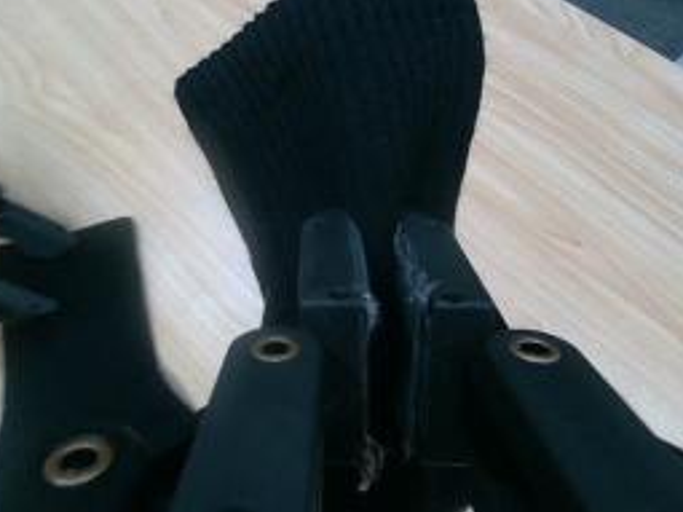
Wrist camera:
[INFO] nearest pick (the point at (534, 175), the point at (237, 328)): the point at (237, 328)
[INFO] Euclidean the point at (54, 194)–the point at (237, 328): 0.141 m
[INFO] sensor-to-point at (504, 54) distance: 0.426 m
